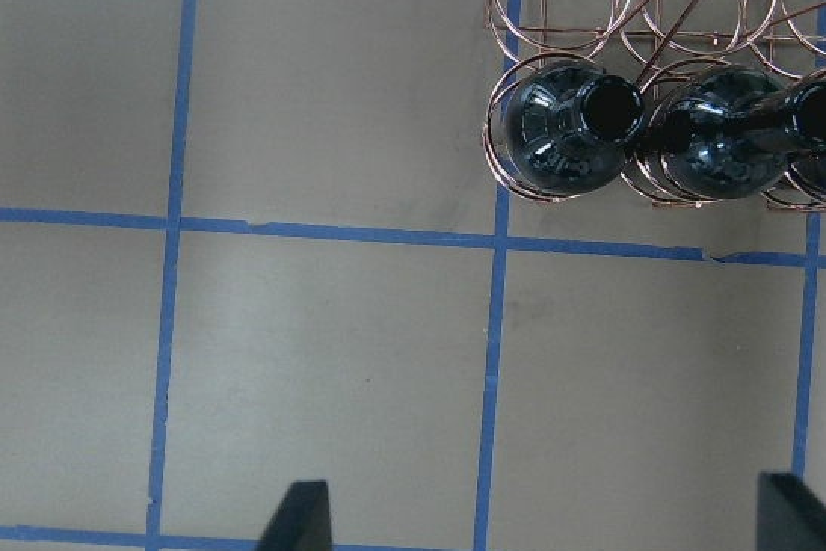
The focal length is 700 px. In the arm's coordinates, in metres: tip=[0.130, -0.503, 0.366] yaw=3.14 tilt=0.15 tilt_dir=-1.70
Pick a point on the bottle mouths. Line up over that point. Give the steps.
Bottle mouths: pixel (613, 112)
Where the gripper would land: (496, 337)
Offset right in the image ≈ 0.041 m
Offset up in the image ≈ 0.110 m
Image right, in the arm's axes = (cos(yaw), sin(yaw)) = (cos(3.14), sin(3.14)) = (-1.000, 0.002)
Image up, in the arm's axes = (-sin(yaw), cos(yaw)) = (-0.002, -1.000)
Move = offset right · image right + offset up · image up = 0.041 · (-1.000, 0.002) + 0.110 · (-0.002, -1.000) = (-0.041, -0.110) m
New position = tip + move = (0.130, -0.503) + (-0.041, -0.110) = (0.089, -0.613) m
Length of the move = √((-0.041)² + (-0.110)²) = 0.117 m
Already lined up (within 0.02 m)? 0.117 ≥ 0.02, so no
